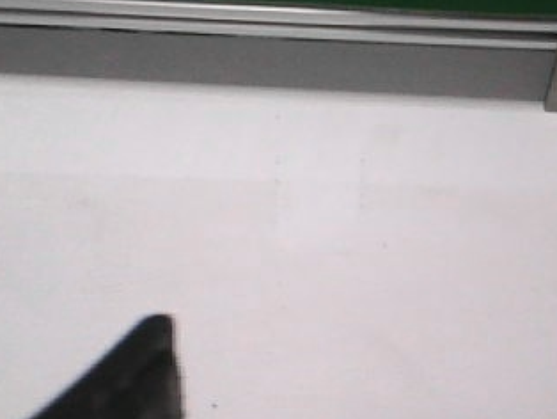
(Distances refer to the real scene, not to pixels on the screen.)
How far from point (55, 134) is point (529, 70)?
7.05 inches

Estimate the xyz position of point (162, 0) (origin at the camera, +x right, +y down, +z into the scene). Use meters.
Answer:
(-0.036, -0.064, 0.268)

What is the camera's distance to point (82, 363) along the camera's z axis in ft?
1.041

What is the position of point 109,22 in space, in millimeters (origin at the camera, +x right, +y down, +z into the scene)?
(-54, -60, 284)

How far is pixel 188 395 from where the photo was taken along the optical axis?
30.9cm

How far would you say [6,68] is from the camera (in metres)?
0.348

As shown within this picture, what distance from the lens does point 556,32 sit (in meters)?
0.256

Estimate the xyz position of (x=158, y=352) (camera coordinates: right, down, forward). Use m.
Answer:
(-0.014, 0.016, 0.106)

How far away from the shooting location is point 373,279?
0.307 metres

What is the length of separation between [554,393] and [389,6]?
0.140 metres

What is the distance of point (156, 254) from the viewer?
32.2cm

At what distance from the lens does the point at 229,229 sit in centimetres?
31.9

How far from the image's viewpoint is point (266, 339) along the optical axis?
0.309 m

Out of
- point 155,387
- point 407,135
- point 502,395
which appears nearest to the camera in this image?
point 155,387

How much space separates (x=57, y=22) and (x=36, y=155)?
6.4 centimetres

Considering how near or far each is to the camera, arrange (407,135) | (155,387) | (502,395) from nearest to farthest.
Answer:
(155,387), (502,395), (407,135)

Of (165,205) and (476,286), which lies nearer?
(476,286)

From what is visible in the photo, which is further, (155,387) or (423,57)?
(423,57)

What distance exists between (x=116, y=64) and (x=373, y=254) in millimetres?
124

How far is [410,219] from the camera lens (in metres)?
0.310

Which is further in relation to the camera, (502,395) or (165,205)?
(165,205)

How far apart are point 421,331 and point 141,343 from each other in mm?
207

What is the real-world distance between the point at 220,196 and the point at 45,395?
8.9 centimetres
